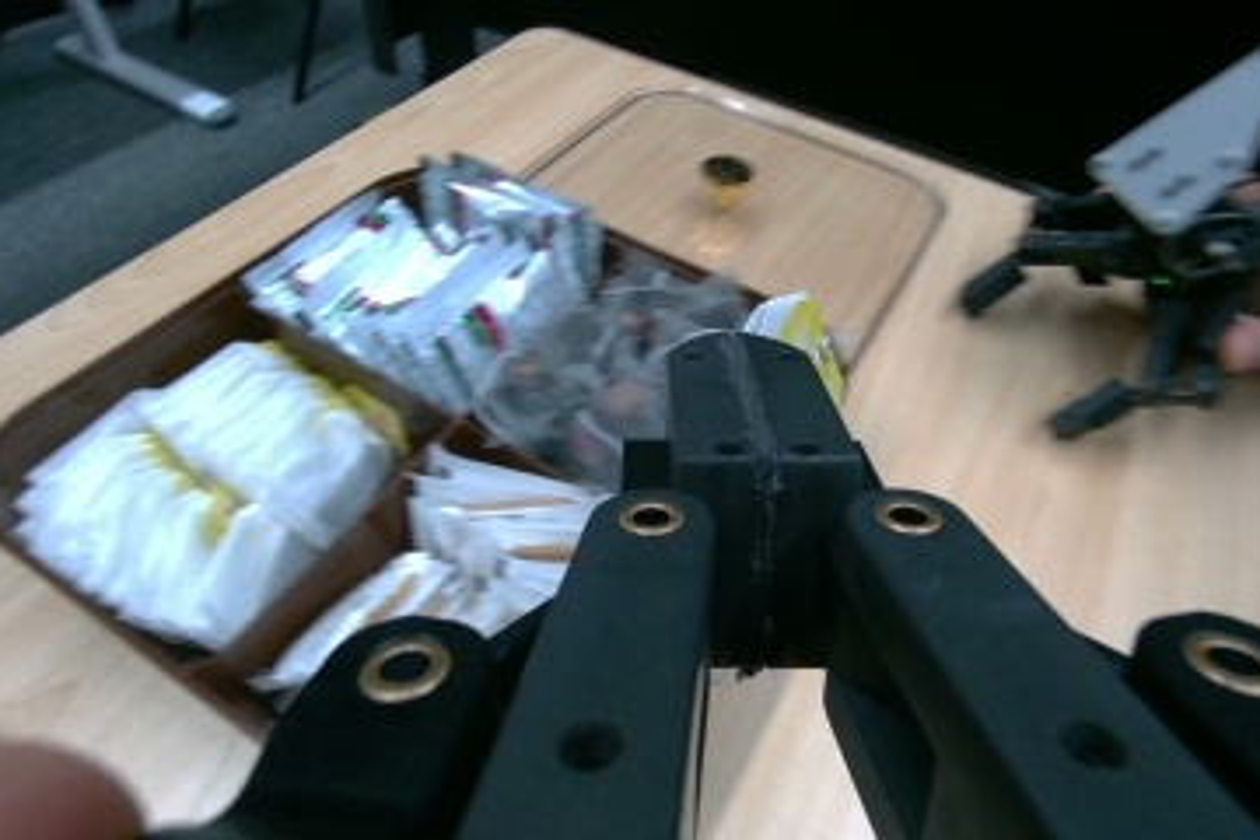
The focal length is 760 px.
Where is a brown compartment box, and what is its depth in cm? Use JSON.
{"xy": [218, 320], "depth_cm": 32.8}
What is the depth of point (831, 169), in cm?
53.3
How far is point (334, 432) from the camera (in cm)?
31.5
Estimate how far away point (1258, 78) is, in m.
0.31
